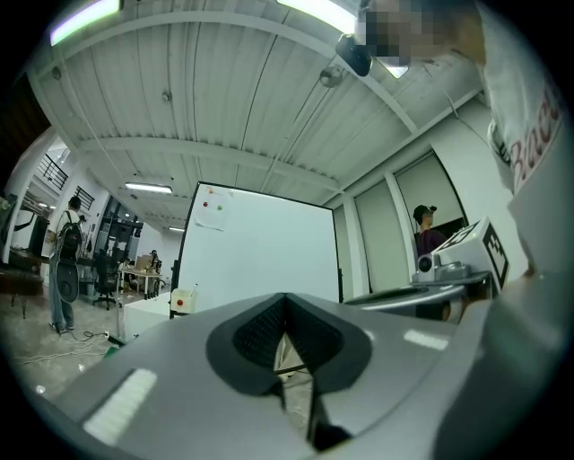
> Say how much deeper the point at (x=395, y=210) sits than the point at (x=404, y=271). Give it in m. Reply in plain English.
By about 0.23 m.
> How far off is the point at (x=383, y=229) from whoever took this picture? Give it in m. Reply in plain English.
It's roughly 1.89 m from the lens.
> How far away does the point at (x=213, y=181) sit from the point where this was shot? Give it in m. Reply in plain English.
I'd say 2.49 m.
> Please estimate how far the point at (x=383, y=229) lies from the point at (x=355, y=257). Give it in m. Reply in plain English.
Best guess: 0.65 m.
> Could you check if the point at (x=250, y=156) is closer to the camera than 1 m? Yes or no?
no
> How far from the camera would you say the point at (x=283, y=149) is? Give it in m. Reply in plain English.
Maybe 1.86 m.
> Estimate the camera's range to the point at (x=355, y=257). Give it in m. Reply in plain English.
2.15 m, roughly.
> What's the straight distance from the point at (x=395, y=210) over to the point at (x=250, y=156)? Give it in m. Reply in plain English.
I'd say 2.34 m.
